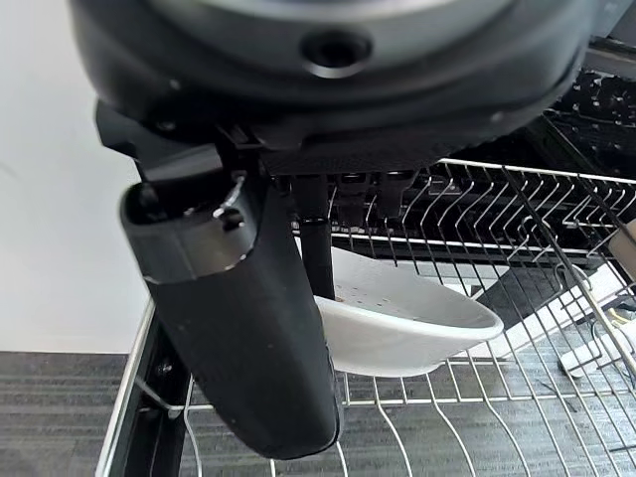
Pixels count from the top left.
Does pixel (461, 78) or pixel (22, 293) sit farther from the camera?
pixel (22, 293)

depth check: pixel (221, 389) vs pixel (44, 390), which is farther
pixel (44, 390)

Give me the range from the camera to pixel (273, 409).
80 mm

how far apart pixel (82, 40) and pixel (22, 293)
461 mm

What is the distance between pixel (44, 390) and pixel (381, 20), measured point to point?
761 mm

